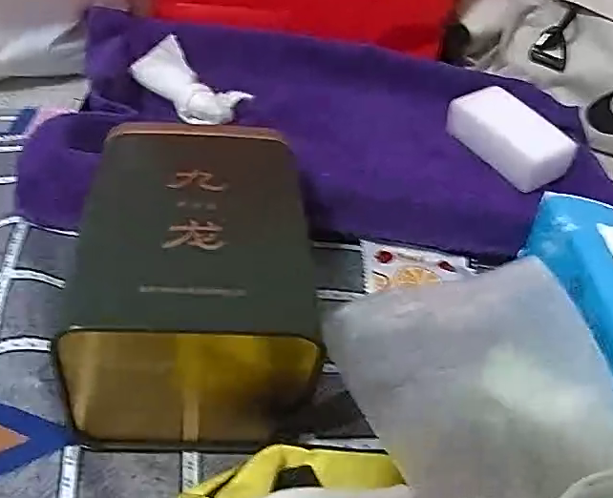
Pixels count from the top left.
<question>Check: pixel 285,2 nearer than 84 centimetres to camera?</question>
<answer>yes</answer>
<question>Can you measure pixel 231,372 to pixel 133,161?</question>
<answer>roughly 9.6 centimetres</answer>
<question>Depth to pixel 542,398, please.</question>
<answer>roughly 16.5 centimetres</answer>
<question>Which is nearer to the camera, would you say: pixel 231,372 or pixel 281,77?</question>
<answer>pixel 231,372</answer>
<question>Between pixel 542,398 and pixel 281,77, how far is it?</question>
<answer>roughly 32.6 centimetres</answer>
